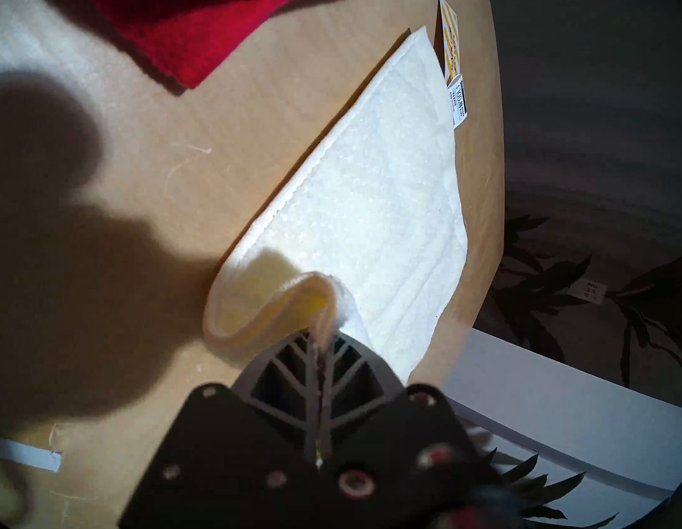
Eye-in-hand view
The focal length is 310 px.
How far is the point at (536, 294) from where the picture was taken in inches? No need to be exact. Format: JSON -> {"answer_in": 46}
Estimate how far from the lens the point at (567, 136) is. Measure in inches. No need to be exact. Format: JSON -> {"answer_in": 34}
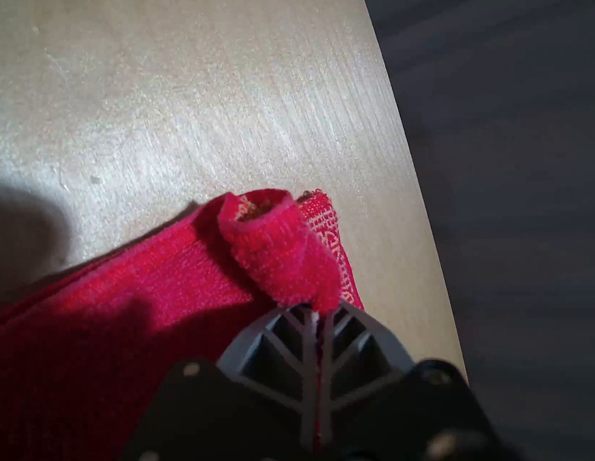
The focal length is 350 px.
How far is the point at (120, 200) from where the picture was taken in inches? No need to be exact. Format: JSON -> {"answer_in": 5}
Estimate how far from the lens the point at (407, 233) is. Measure in inches. No need to be exact. Format: JSON -> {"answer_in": 10}
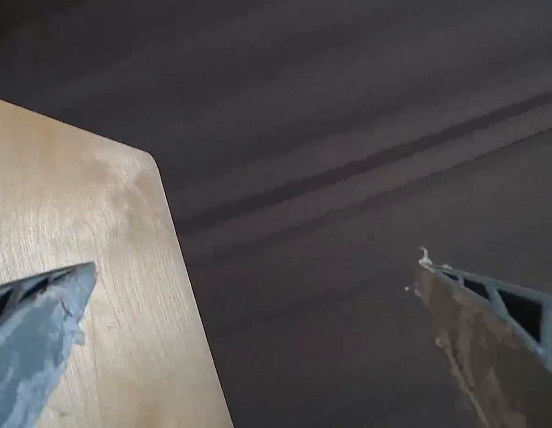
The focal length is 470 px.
How far is the point at (219, 388) from where the picture was taken in inches? No need to be exact. Format: JSON -> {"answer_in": 21}
Estimate how far from the lens the point at (234, 78) is. Measure in inches. No need to be exact. Format: JSON -> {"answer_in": 44}
